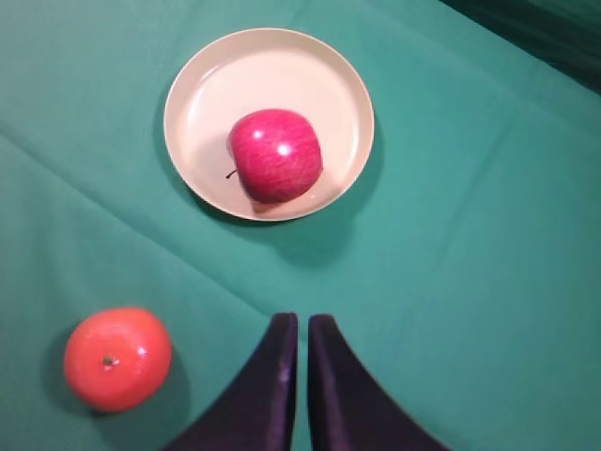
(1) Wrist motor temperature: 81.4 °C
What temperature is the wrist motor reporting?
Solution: The wrist motor is reporting 81.4 °C.
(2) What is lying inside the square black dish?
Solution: The dish is round and pale, holding a pinkish-red fruit.
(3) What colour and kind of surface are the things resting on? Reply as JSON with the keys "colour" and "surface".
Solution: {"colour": "green", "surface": "cloth"}
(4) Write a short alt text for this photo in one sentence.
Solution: Two red fruits, one in a pale round dish and one beside it, seen from above on a green cloth.
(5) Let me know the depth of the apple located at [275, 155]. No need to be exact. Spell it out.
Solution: Fourteen inches.
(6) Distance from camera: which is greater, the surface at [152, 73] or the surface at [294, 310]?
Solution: The surface at [152, 73].
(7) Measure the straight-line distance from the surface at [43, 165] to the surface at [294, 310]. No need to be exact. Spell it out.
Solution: Nine inches.
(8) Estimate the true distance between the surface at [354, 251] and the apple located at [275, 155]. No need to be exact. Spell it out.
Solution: Four inches.
